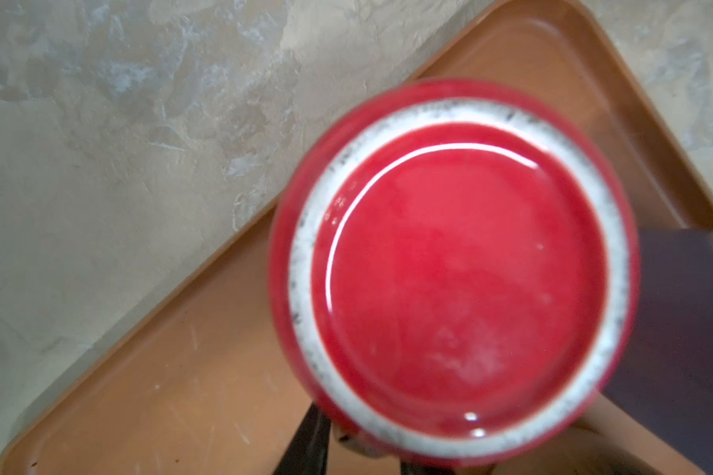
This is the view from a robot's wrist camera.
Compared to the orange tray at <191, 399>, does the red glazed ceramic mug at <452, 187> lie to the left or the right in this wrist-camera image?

Right

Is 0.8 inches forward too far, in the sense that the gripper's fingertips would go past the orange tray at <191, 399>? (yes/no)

No

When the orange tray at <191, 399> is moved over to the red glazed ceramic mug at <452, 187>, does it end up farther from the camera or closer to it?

Closer

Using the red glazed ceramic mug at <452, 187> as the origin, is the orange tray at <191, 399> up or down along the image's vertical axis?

Down

